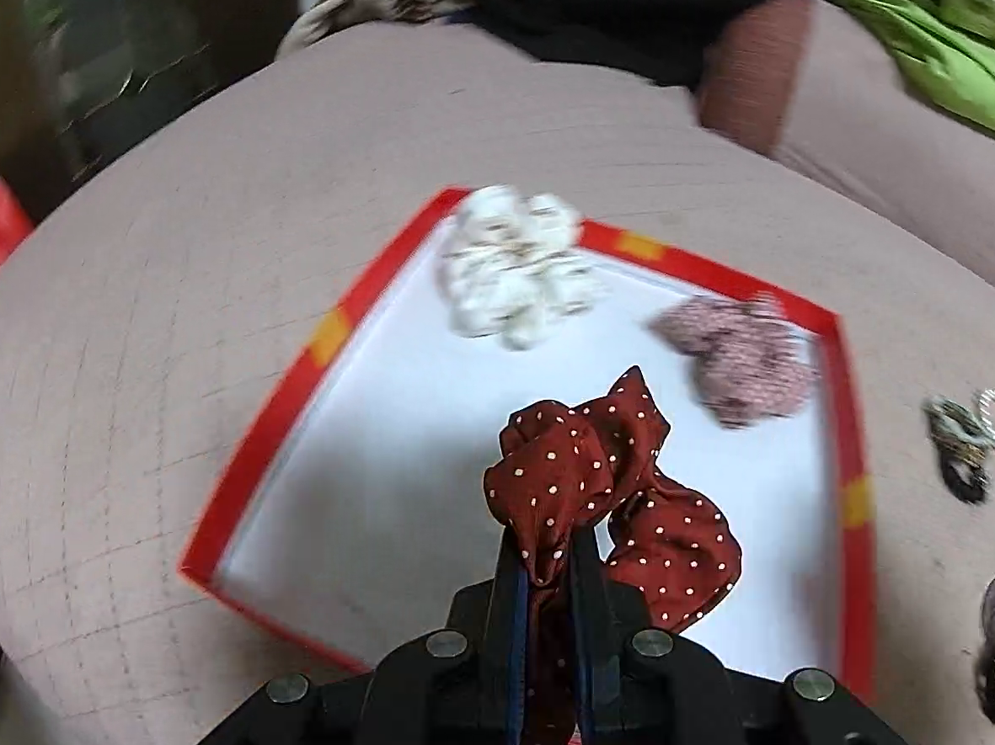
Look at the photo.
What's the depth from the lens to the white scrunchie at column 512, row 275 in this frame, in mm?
244 millimetres
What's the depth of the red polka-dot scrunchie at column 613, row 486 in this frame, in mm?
128 millimetres
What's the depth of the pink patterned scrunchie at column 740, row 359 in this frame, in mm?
244 millimetres
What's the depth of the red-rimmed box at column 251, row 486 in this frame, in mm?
186 millimetres
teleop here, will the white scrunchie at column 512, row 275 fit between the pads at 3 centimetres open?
No
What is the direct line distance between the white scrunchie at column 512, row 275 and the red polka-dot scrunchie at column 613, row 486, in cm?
14.7 centimetres
